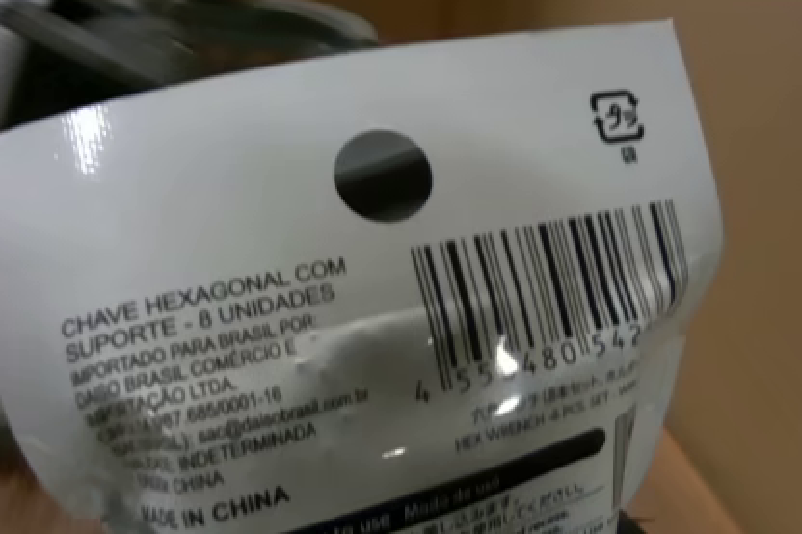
Query: Which way, right or left in the image, would the package be shoved if the barcode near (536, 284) were pushed straight into it?
a) right
b) left
Result: b) left
Query: After swapping the barcode with the package, is the package on the left or right side of the barcode, as seen by the camera?
a) right
b) left
Result: a) right
